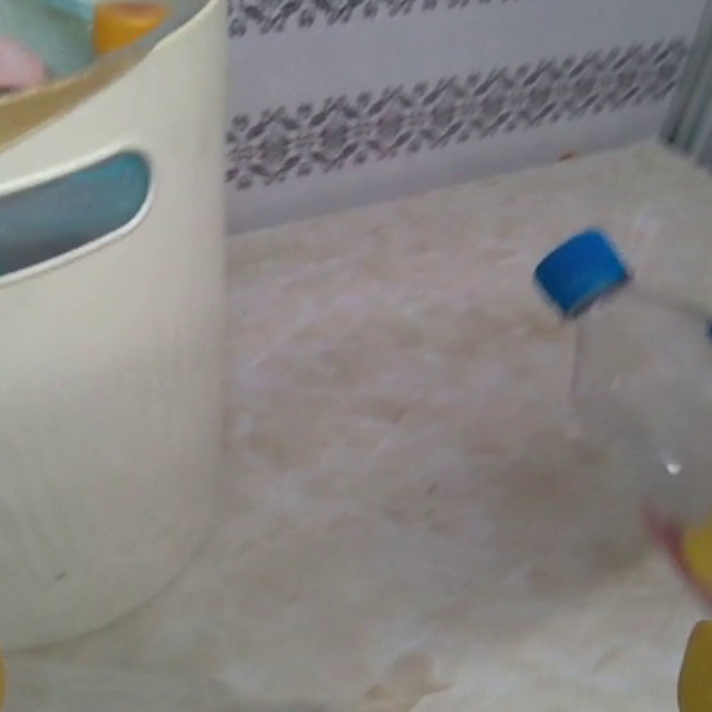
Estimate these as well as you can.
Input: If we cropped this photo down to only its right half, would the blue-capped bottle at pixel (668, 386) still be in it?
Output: yes
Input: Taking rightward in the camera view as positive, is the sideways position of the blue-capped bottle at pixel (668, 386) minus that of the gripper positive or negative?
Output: positive
